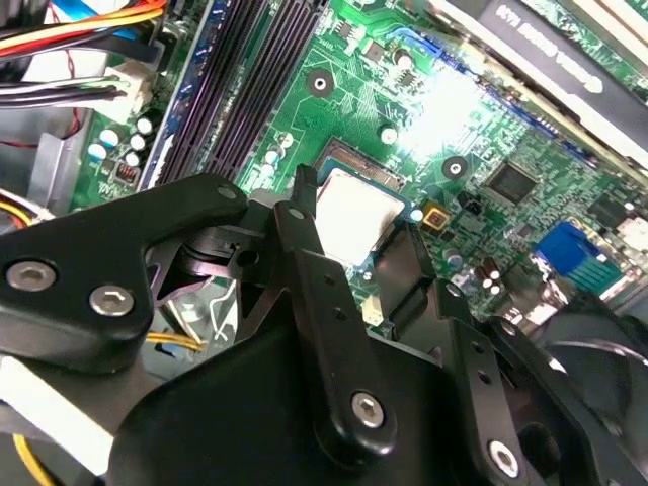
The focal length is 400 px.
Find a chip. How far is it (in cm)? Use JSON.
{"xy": [509, 182], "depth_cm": 19.3}
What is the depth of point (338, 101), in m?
0.17
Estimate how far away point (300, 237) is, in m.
0.10
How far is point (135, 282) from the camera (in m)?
0.07
